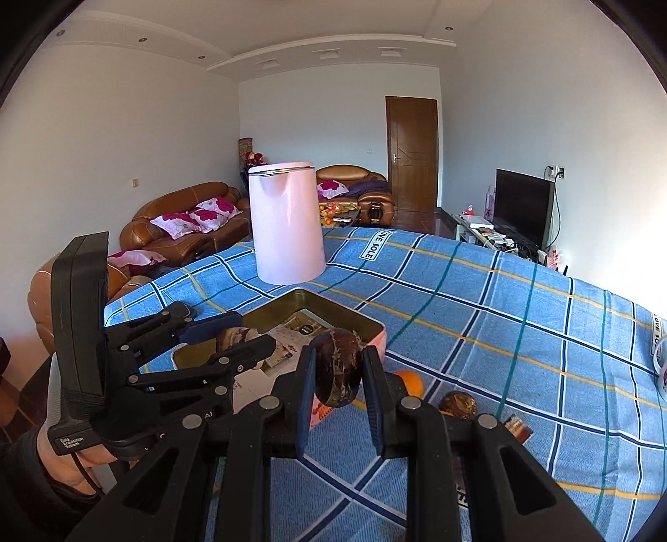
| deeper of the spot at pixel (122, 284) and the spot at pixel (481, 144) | the spot at pixel (481, 144) |
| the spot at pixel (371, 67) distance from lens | 3.07 m |
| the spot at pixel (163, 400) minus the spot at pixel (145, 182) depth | -2.01 m |
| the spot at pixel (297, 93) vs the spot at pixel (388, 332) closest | the spot at pixel (388, 332) |
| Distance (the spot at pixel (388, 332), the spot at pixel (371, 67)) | 4.64 m |
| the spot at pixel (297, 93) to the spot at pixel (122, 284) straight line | 4.15 m |
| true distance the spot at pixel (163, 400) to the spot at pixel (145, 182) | 3.13 m |
